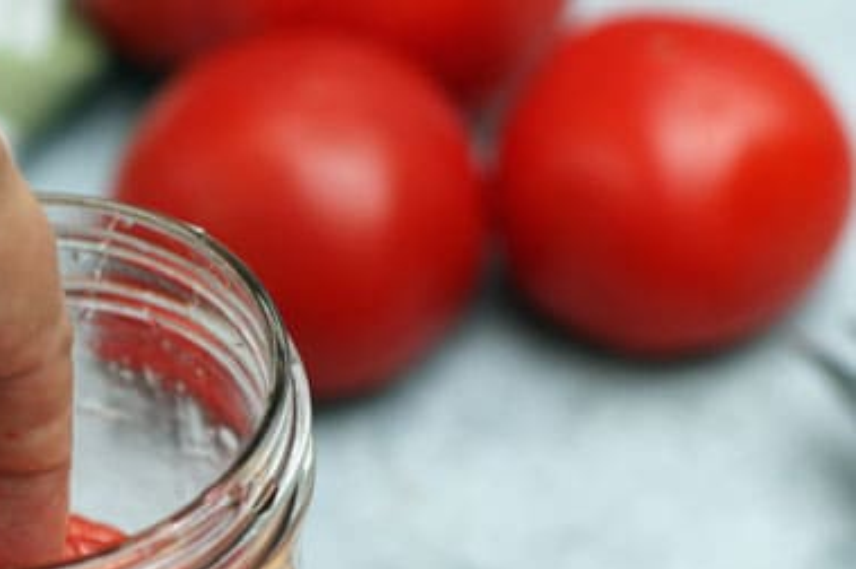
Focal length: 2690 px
Can you see whether the jar rim or the whole red tomato at (321, 195) is farther from the camera?
Answer: the whole red tomato
How big is the whole red tomato at (321, 195) along its longest side? A rough figure will do.
Answer: 8 cm
